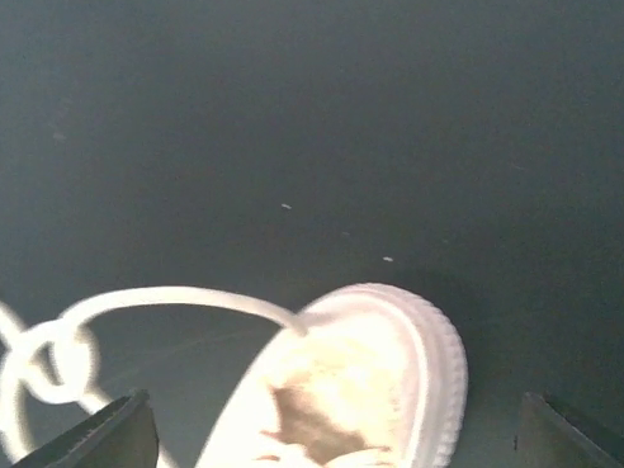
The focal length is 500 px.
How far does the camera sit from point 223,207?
0.335 meters

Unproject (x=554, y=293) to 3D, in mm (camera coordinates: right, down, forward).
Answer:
(115, 28, 230)

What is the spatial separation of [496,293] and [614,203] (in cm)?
7.1

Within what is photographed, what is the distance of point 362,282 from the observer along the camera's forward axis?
0.892 feet

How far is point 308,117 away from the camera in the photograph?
0.336 meters

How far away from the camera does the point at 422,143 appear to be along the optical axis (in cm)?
29.2

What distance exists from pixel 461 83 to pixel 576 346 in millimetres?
166

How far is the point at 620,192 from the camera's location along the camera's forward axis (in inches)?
9.31

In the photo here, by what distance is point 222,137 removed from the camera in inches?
14.28

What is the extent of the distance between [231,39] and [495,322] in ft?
0.992

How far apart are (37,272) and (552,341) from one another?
361mm

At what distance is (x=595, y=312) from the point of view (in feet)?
0.721

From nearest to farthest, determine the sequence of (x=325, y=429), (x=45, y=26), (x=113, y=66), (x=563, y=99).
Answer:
(x=325, y=429), (x=563, y=99), (x=113, y=66), (x=45, y=26)

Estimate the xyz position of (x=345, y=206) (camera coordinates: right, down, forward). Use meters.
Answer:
(0.020, -0.016, 0.296)

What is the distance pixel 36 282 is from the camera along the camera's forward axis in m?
0.380

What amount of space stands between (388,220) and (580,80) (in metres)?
0.129

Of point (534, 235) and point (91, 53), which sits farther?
point (91, 53)

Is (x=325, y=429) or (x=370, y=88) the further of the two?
(x=370, y=88)

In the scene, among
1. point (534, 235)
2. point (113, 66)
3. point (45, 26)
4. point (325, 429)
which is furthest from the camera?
point (45, 26)

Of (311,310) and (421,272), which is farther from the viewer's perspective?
(421,272)

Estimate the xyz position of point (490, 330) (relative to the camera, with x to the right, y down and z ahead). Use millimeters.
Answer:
(86, 46, 235)

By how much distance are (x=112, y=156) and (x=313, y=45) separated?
7.24 inches

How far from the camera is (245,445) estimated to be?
0.674 ft
